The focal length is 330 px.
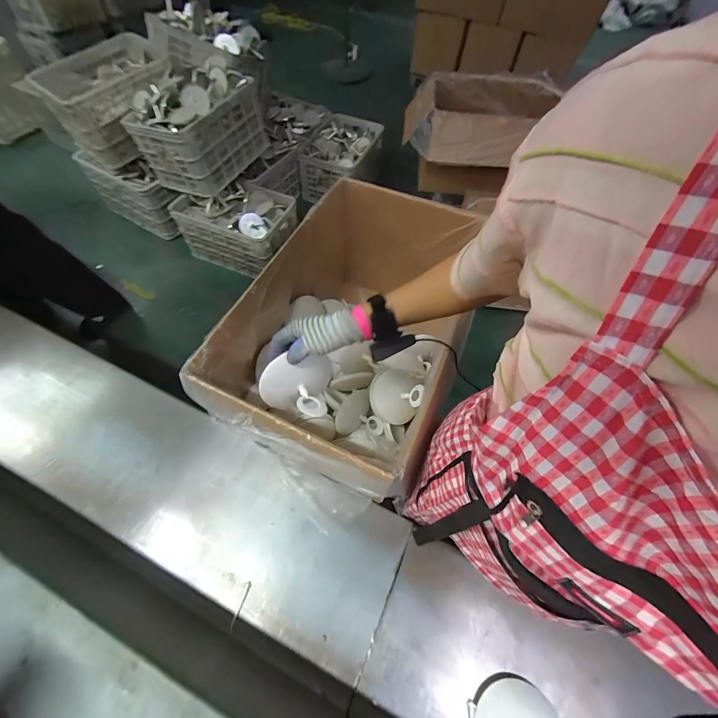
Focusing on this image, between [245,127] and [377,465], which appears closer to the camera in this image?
[377,465]

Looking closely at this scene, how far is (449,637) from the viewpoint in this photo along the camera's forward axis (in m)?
0.52

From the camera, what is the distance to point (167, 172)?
55.24 inches

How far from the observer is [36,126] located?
186.4 centimetres

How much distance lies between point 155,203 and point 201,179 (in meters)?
0.35

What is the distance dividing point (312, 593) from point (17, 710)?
34.0 cm

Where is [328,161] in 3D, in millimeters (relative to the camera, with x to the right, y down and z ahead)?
(-165, -1069, 1797)

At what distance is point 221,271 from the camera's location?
170.0 centimetres

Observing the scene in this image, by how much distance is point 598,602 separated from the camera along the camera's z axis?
250mm

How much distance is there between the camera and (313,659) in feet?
1.66

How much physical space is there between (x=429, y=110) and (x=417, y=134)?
0.316 feet

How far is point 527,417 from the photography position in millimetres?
237

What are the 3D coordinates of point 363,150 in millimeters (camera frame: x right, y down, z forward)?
(28, -1178, 1870)

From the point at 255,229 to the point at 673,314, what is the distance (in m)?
1.64

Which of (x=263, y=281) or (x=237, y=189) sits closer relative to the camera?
(x=263, y=281)

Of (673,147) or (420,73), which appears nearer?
(673,147)

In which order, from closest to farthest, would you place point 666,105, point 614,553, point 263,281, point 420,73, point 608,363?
point 666,105 → point 608,363 → point 614,553 → point 263,281 → point 420,73

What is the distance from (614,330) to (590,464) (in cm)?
9.0

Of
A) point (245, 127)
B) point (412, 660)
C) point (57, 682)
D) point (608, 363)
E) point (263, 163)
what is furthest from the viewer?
point (263, 163)

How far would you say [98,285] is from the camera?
1.33 meters

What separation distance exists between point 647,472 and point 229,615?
60.3cm

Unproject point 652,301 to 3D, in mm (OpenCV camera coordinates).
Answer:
(147, -29, 166)

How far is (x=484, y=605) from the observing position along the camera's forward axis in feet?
1.79
